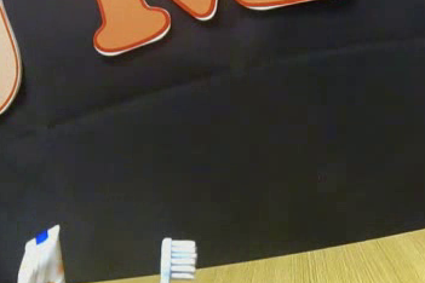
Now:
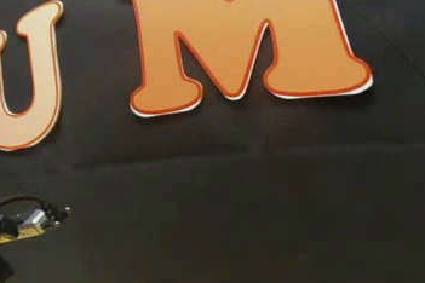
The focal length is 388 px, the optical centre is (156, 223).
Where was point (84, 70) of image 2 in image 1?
[37, 24]
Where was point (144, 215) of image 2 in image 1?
[136, 161]
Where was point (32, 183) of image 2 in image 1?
[11, 152]
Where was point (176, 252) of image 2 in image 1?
[178, 194]
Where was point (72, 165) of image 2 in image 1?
[47, 123]
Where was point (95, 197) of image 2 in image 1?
[79, 152]
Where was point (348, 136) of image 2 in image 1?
[336, 41]
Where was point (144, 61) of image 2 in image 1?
out of view
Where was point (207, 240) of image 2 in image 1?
[209, 175]
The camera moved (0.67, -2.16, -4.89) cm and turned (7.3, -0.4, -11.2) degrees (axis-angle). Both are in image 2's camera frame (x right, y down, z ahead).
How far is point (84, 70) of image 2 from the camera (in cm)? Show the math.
In image 1: (37, 24)
Lens distortion: too large to triangulate
Depth by eye ≈ 62.6 cm
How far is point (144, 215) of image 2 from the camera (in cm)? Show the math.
In image 1: (136, 161)
Lens distortion: too large to triangulate
Depth by eye ≈ 64.8 cm
